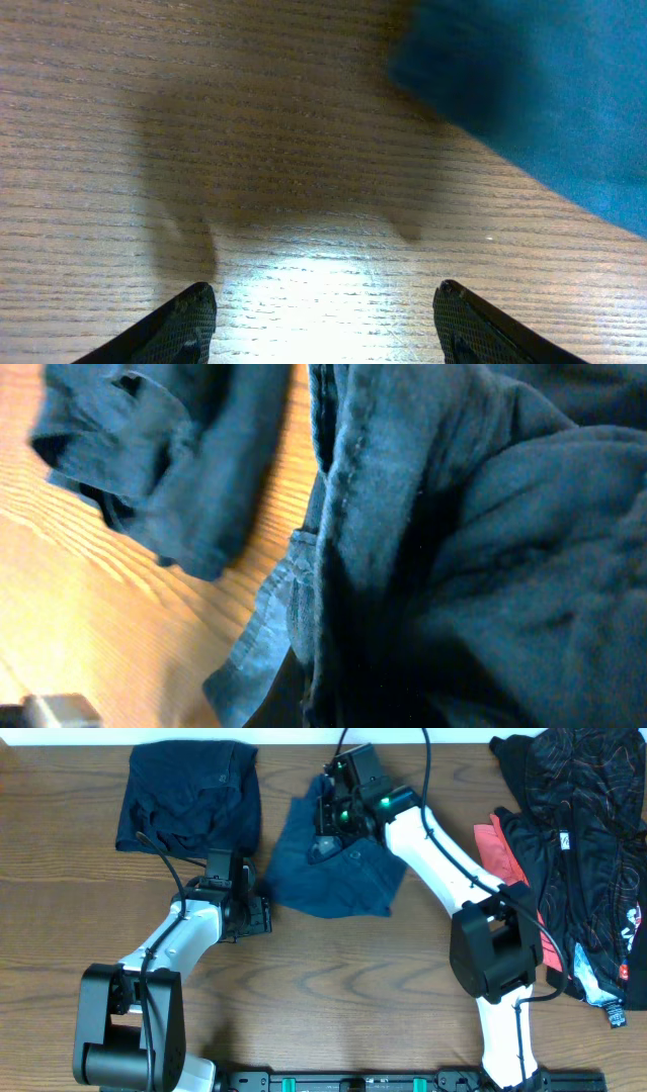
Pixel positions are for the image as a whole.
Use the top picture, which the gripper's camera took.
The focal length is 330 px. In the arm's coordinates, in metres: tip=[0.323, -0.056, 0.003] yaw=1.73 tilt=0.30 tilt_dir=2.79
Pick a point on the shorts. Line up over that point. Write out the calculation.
Shorts: at (547, 91)
Going straight down, the gripper lands at: (316, 275)
Error right in the image ≈ 0.076 m
Error up in the image ≈ 0.062 m
Image right, in the arm's axes = (cos(yaw), sin(yaw)) = (cos(1.73), sin(1.73)) = (-0.159, 0.987)
Image up, in the arm's axes = (-sin(yaw), cos(yaw)) = (-0.987, -0.159)
Move = error right · image right + error up · image up = 0.076 · (-0.159, 0.987) + 0.062 · (-0.987, -0.159) = (-0.073, 0.065) m
Goal = tip + move = (0.323, -0.056) + (-0.073, 0.065) = (0.250, 0.009) m
Length of the move = √((-0.073)² + 0.065²) = 0.098 m
Already lined up (within 0.02 m)? 0.098 ≥ 0.02, so no
